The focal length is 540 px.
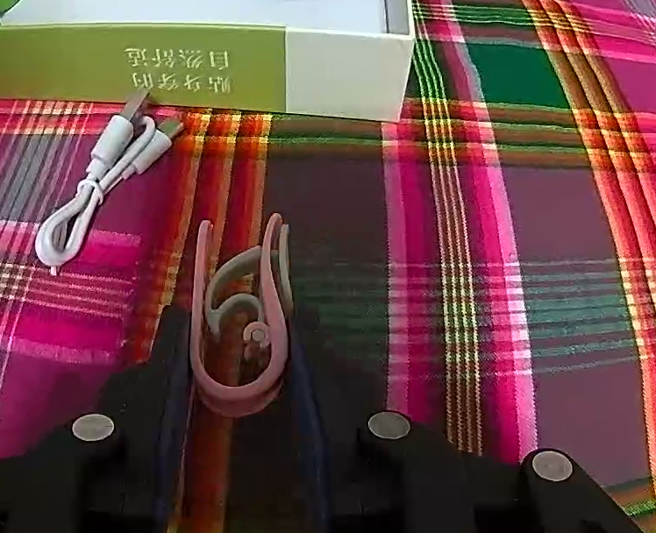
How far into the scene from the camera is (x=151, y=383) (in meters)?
0.091

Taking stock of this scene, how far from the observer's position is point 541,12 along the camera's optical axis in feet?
0.704

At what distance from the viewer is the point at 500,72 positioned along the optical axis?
0.628 feet

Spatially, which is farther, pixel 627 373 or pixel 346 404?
pixel 627 373

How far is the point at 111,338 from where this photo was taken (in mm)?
132

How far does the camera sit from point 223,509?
0.114 meters

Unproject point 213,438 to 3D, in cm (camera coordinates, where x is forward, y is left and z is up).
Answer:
(12.2, 2.6, -4.2)

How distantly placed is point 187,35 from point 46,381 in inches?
4.14

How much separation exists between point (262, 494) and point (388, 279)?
2.57 inches

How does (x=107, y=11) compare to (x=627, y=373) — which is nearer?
(x=627, y=373)

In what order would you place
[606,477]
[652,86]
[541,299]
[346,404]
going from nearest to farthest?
[346,404], [606,477], [541,299], [652,86]

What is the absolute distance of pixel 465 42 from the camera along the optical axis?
0.652 ft

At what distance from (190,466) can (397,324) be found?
0.063 meters

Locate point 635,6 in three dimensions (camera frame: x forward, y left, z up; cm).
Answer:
(23.0, -17.1, 12.7)

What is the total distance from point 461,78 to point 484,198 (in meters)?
0.054

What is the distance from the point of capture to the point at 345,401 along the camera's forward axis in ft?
0.301

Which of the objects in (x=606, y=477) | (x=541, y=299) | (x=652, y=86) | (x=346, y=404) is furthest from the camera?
(x=652, y=86)

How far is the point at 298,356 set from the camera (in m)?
0.105

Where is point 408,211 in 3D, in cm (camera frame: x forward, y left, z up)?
(15.8, -2.4, 1.6)

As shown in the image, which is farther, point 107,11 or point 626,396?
point 107,11

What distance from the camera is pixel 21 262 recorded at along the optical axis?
140 millimetres

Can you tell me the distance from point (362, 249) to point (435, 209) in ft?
0.087

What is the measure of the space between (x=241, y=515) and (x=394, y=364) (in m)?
0.052
